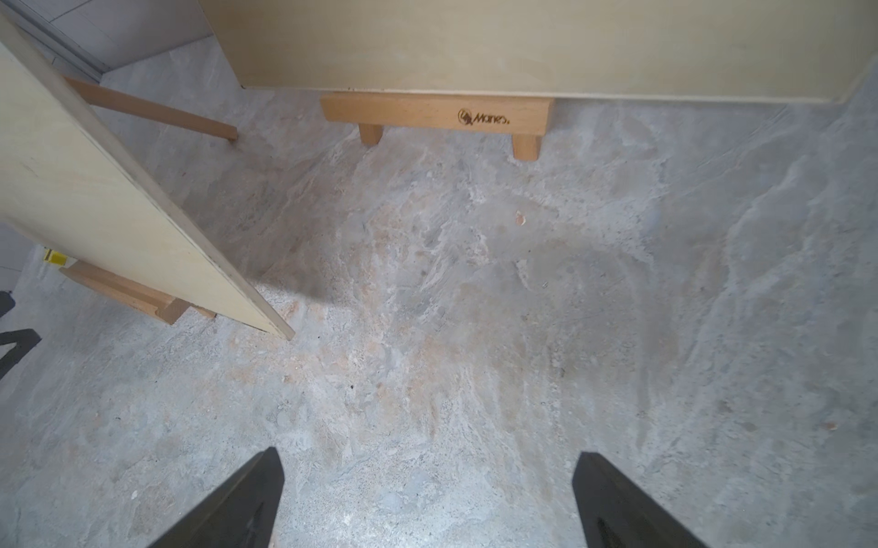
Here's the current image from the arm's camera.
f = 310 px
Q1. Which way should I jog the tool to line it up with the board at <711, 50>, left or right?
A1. Should be right.

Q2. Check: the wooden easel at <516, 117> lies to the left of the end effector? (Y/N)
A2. N.

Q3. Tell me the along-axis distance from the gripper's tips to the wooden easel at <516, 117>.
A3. The wooden easel at <516, 117> is 17.6 cm ahead.

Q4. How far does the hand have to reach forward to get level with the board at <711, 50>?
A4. 13.4 cm along the approach axis.

